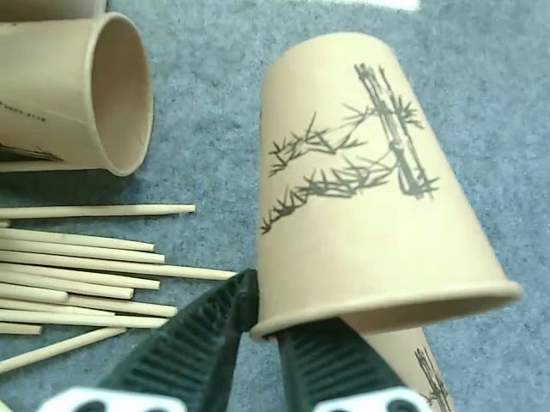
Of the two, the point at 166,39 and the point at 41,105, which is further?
the point at 166,39

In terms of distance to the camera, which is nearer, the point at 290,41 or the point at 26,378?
the point at 26,378

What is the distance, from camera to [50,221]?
206 millimetres

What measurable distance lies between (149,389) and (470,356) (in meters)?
0.214

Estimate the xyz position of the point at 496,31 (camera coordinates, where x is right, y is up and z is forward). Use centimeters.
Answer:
(14.9, 12.4, 27.4)

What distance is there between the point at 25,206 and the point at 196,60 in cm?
12.5

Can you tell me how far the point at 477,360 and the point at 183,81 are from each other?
242 mm

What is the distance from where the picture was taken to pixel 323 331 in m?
0.097

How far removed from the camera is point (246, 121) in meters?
0.233

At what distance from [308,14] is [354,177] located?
19.2cm

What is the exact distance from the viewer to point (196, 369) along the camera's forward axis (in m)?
0.085

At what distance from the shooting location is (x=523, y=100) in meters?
0.268

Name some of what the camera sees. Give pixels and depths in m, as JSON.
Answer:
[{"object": "bamboo-printed paper cup", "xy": [361, 197], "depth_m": 0.097}]

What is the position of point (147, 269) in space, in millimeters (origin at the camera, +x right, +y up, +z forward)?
(-73, -34, 205)

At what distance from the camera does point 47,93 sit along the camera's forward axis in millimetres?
153

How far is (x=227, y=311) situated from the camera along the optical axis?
10.6 centimetres

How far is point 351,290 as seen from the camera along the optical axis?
0.087 meters

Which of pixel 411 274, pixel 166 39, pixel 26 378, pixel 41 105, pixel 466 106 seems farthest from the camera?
pixel 466 106
